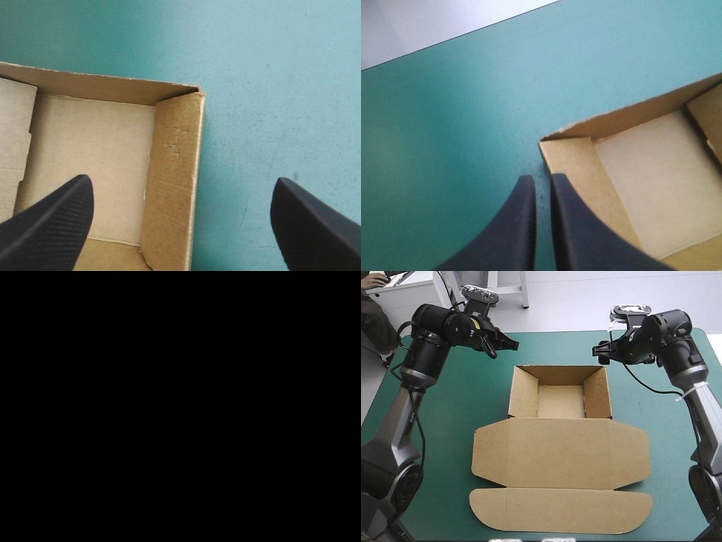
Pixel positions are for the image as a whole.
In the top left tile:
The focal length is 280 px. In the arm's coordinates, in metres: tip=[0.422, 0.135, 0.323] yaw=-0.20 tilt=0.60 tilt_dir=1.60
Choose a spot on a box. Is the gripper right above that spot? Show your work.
Box: at (91, 147)
Going straight down, the gripper lands at: (207, 189)
Error right in the image ≈ -0.153 m
Error up in the image ≈ 0.051 m
Image right, in the arm's axes = (cos(yaw), sin(yaw)) = (cos(-0.20), sin(-0.20)) = (0.980, -0.199)
Image up, in the arm's axes = (-sin(yaw), cos(yaw)) = (0.199, 0.980)
Move = error right · image right + error up · image up = -0.153 · (0.980, -0.199) + 0.051 · (0.199, 0.980) = (-0.140, 0.080) m
Goal = tip + move = (0.422, 0.135) + (-0.140, 0.080) = (0.282, 0.215) m
Distance to move = √((-0.140)² + 0.080²) = 0.161 m
Lined up (within 0.02 m)? 0.161 ≥ 0.02, so no
